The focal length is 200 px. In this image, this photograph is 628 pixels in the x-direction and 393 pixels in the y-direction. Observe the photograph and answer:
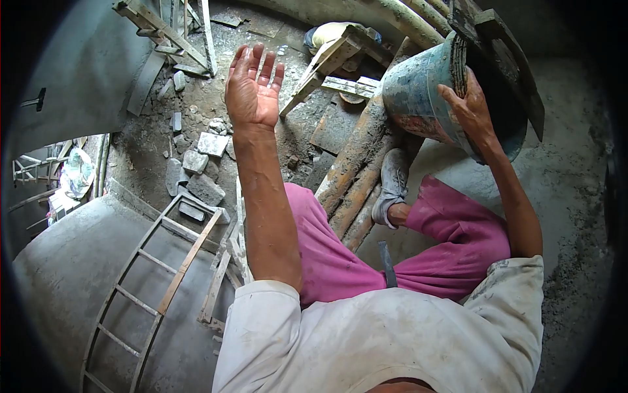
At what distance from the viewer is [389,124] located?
60.0 cm

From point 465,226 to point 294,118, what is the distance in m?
1.908

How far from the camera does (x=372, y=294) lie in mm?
312

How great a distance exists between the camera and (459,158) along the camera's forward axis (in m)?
0.826

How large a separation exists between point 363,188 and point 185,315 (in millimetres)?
1863

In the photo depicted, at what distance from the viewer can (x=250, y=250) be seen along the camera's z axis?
0.287 metres

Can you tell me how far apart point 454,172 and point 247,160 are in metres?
0.978

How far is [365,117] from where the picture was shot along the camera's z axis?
1.954 ft

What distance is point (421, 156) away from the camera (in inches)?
43.43

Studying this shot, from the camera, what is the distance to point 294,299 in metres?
0.279

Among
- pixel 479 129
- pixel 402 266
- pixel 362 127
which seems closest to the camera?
pixel 479 129

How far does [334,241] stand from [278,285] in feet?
0.472

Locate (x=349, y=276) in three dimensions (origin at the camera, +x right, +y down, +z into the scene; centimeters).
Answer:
(7.0, 15.0, 37.3)

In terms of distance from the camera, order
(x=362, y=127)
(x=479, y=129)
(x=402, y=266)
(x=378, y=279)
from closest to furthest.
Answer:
(x=479, y=129)
(x=378, y=279)
(x=402, y=266)
(x=362, y=127)

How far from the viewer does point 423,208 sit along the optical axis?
1.489 feet

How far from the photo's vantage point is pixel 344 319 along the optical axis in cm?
26.7

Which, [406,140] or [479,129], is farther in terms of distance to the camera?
[406,140]

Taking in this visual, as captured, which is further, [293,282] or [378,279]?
[378,279]

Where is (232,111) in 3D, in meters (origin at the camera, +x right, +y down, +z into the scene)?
(-0.100, -0.109, 0.215)

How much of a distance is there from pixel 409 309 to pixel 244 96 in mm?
371

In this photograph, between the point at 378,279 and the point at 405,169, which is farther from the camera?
the point at 405,169

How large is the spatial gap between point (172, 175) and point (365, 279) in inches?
86.53

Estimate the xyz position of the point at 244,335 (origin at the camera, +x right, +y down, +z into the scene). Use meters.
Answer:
(-0.090, 0.175, 0.206)
